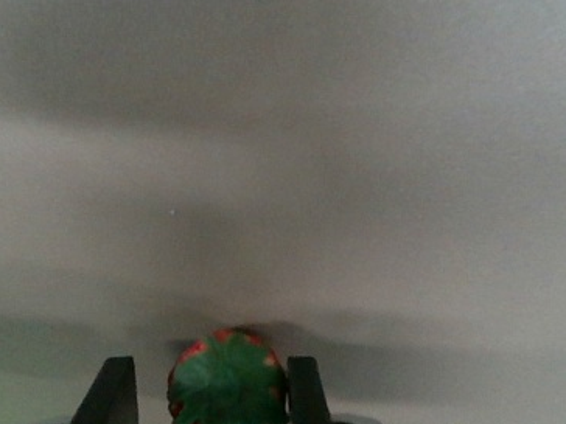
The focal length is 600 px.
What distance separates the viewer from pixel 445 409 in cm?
16.8

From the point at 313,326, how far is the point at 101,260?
58 mm

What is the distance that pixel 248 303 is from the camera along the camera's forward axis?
6.16 inches

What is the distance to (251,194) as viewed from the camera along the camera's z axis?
0.144 m

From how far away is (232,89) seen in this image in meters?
0.134

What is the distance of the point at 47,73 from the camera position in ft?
0.438

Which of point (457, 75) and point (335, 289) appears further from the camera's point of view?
point (335, 289)

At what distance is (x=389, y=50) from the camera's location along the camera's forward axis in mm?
129

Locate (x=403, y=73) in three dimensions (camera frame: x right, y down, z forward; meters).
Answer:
(0.026, -0.030, 0.131)

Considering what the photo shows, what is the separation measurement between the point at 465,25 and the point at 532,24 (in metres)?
0.013

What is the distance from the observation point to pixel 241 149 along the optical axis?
139 mm

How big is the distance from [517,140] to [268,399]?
84 mm

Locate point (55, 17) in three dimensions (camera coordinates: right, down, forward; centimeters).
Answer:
(-5.0, -4.2, 12.8)

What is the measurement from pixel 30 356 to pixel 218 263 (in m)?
0.064

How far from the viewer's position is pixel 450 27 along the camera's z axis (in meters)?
0.127

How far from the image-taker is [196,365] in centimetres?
14.9

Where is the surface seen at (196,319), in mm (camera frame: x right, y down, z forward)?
(-23, 29, 159)

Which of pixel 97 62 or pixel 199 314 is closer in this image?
pixel 97 62

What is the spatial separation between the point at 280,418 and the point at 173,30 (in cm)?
9.6

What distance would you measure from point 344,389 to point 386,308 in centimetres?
2.9

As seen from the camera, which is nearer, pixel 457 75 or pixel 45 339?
pixel 457 75
